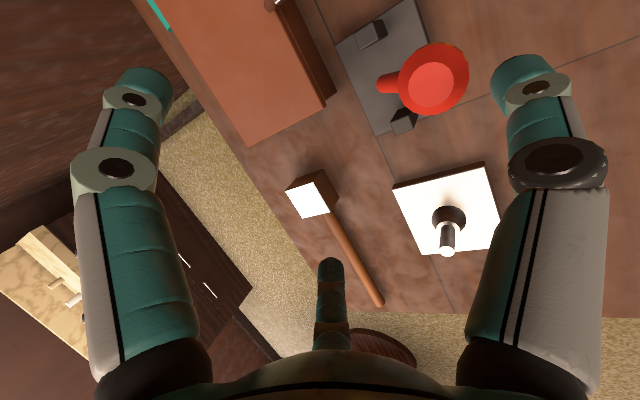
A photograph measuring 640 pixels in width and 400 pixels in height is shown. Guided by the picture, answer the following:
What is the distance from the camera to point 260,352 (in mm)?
2896

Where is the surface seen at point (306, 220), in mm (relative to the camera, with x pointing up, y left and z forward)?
(-36, 24, 476)

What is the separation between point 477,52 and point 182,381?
322mm

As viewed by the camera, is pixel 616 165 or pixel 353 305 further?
pixel 353 305

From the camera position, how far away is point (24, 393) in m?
1.575

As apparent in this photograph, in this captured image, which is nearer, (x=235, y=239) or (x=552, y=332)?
(x=552, y=332)

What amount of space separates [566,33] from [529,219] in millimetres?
276

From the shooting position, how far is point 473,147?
0.994ft

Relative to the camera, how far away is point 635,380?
132.2 cm

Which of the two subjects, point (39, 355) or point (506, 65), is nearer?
point (506, 65)

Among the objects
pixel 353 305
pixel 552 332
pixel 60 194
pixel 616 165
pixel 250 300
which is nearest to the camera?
pixel 552 332

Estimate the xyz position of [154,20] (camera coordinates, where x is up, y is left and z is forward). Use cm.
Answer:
(25.1, 23.2, 37.5)

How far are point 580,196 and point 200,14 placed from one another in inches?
13.62

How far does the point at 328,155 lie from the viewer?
0.384m

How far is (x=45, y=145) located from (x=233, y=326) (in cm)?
225.2

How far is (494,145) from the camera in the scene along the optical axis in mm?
294

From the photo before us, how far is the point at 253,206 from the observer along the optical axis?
1.743m

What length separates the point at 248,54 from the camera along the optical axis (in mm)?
284

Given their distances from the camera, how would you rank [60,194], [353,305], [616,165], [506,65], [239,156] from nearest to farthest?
[506,65] < [616,165] < [239,156] < [353,305] < [60,194]

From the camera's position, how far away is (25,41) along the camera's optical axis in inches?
18.90

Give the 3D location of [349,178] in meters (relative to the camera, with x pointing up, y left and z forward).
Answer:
(0.031, -0.043, 0.392)

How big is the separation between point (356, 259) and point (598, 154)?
413mm

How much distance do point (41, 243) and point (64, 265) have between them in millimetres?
155
